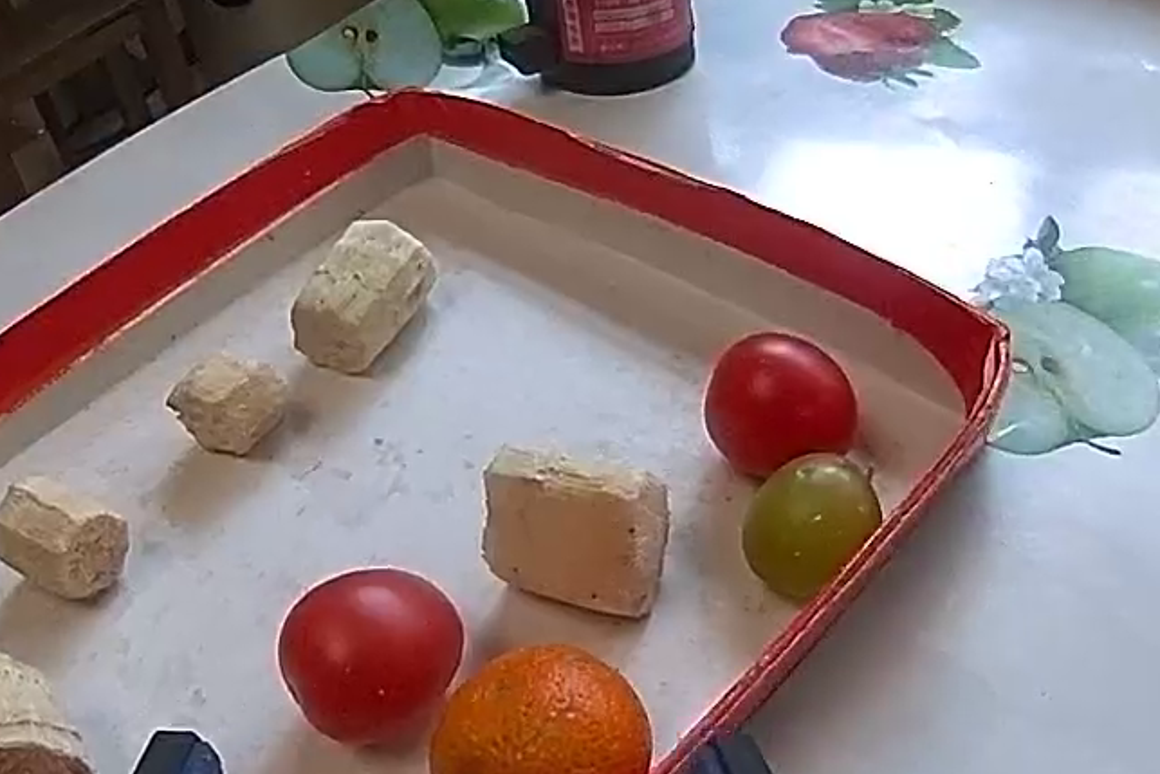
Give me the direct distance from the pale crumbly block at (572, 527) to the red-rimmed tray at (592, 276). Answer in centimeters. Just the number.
10.8
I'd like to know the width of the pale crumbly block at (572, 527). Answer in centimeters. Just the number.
3.5
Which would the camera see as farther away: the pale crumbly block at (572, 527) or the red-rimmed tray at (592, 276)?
red-rimmed tray
